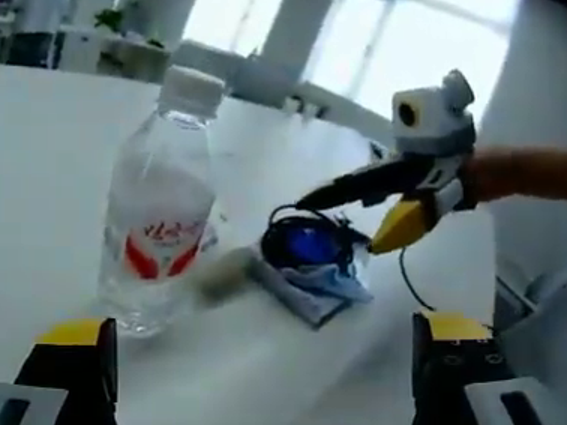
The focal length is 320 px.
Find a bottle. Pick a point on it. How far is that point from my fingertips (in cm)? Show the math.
Where the fingertips would meet: at (248, 307), depth ≈ 12.4 cm
Bottle: at (161, 197), depth ≈ 15.1 cm
Ahead = object depth − fingertip depth = 15.1 − 12.4 = 2.7 cm
Right of the fingertips ≈ -4.3 cm
Down from the fingertips ≈ -4.4 cm
Total distance = √(ahead² + right² + down²) = √(2.7² + (-4.3)² + (-4.4)²) = 6.7 cm
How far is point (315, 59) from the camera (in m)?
2.94
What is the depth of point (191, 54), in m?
2.32
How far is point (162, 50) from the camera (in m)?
3.14
